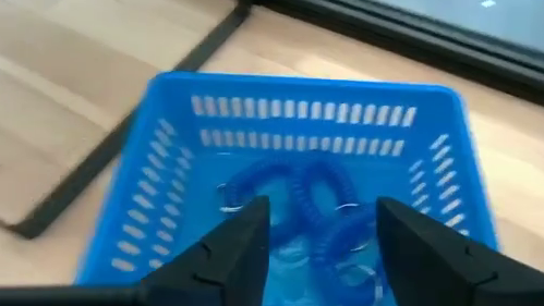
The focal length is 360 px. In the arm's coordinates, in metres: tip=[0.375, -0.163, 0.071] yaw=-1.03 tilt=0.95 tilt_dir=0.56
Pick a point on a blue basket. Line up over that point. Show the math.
Blue basket: pixel (219, 120)
Spot straight below the gripper: (319, 279)
Gap right in the picture ≈ -0.053 m
Gap up in the picture ≈ 0.077 m
Picture right, in the arm's axes = (cos(yaw), sin(yaw)) = (cos(-1.03), sin(-1.03)) = (0.515, -0.857)
Picture up, in the arm's axes = (-sin(yaw), cos(yaw)) = (0.857, 0.515)
Move = gap right × picture right + gap up × picture up = -0.053 × (0.515, -0.857) + 0.077 × (0.857, 0.515) = (0.039, 0.085) m
New position = tip + move = (0.375, -0.163) + (0.039, 0.085) = (0.414, -0.078) m
Distance to move = √(0.039² + 0.085²) = 0.094 m
Lined up before moving (within 0.02 m)? 0.094 ≥ 0.02, so no
